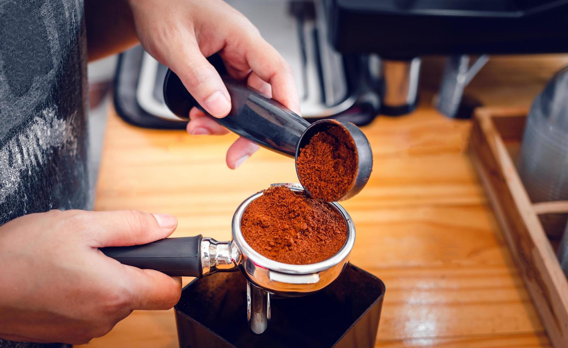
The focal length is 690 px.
Estimate the distance that separates the black dosing cup at 269,123 and the coffee powder mound at 293,227. Answer in mm. Just the number.
75
What distance separates the black dosing cup at 269,123 from the camera, in mm? Just the number.
421
closer to camera: the coffee powder mound at 293,227 or the spot at 392,231?
coffee powder mound at 293,227
Compute the depth difference, the spot at 384,194 minus the spot at 178,264. Answer in mm. Just the number.
192
Estimate the distance between the camera and the spot at 83,235. Answer in mm. Just the number.
365
How far off is the spot at 83,235 from the spot at 384,194, in mm? Just the number.
280
If you measured straight from the spot at 392,231 to the spot at 178,264 with a ruler, what would you get, in mm? Just the number.
212
